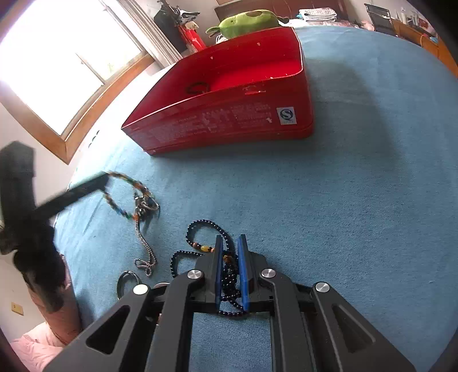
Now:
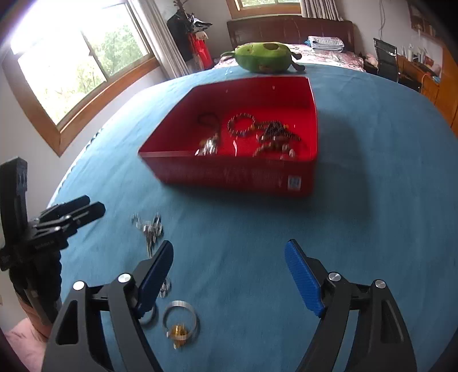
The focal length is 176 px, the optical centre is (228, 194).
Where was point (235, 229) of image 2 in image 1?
[224, 184]
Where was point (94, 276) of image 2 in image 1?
[91, 265]
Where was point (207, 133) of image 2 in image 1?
hidden
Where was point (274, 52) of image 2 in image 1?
[258, 18]
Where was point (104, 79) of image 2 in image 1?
[101, 84]
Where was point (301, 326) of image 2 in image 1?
hidden
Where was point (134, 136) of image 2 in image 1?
hidden
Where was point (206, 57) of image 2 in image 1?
[200, 44]
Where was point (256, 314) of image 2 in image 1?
hidden
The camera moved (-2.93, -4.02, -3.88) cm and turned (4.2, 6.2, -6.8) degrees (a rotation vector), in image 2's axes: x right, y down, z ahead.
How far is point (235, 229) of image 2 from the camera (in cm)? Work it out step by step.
Match in image 1: (224, 184)
Lens distortion: small
With the camera's turn undone = (224, 184) rotated by (-4.2, -6.2, 6.8) degrees = (205, 195)
Disparity in y = 195 - 229 = -34 px
Pixels from centre = 195 - 194 = 1 px
Depth = (focal length * move down - pixels from centre * move ahead) / disparity = (176 * (-4.02) - 1 * (-3.88)) / (-34) = (-707.52 - (-3.88)) / (-34) = -703.64 / (-34) = 20.7 cm
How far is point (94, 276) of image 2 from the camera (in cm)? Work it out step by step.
Match in image 1: (91, 265)
Lens distortion: too large to triangulate
Estimated depth ≈ 21.7 cm
